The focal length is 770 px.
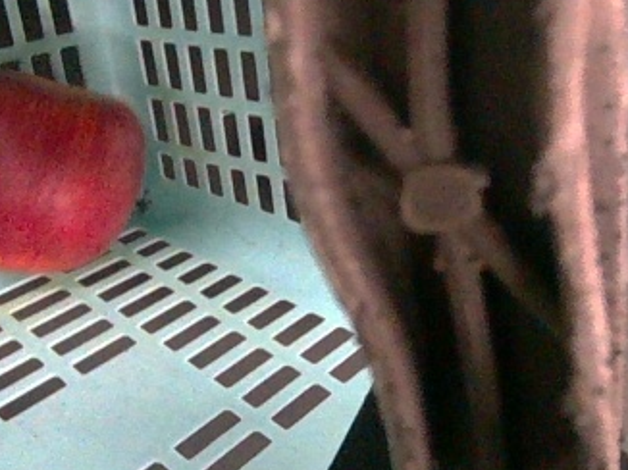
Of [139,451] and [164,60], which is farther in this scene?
[164,60]

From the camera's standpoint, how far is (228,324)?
305mm

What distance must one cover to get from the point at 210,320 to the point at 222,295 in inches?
0.61

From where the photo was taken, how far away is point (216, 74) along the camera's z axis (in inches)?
12.54

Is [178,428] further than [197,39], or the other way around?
[197,39]

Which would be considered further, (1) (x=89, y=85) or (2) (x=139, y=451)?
(1) (x=89, y=85)

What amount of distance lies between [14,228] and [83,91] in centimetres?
5.6

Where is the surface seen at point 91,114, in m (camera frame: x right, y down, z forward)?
(-0.080, -0.044, 0.283)

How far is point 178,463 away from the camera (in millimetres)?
251

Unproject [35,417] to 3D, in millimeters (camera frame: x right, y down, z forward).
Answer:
(-93, 61, 272)

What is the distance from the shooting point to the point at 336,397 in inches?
10.57

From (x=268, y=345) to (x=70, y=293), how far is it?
93 millimetres

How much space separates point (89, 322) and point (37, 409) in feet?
0.152

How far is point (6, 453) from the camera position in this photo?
10.17 inches

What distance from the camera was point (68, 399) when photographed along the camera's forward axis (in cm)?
27.7

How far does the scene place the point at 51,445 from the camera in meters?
0.260

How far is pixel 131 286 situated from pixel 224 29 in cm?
11.2

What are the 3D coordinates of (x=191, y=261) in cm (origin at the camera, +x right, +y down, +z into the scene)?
(-5.2, 1.1, 34.2)

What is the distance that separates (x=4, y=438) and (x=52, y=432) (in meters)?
0.015

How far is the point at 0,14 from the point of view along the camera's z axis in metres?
0.308

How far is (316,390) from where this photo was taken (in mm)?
272
